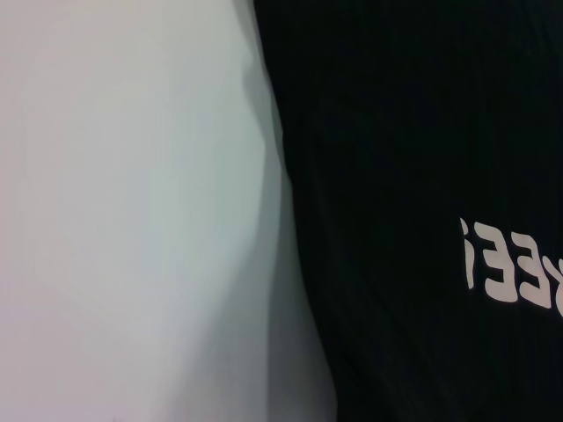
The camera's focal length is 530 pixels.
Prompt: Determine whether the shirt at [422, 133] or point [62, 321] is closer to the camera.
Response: That would be point [62, 321].

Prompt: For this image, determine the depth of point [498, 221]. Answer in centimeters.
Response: Approximately 37.8 centimeters.

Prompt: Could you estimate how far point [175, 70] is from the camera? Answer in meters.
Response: 0.263 meters.

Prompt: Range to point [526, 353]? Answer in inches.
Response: Approximately 13.3 inches.

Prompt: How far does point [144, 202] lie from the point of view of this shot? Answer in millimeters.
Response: I'd estimate 224 millimeters.

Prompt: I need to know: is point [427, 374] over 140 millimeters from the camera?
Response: Yes

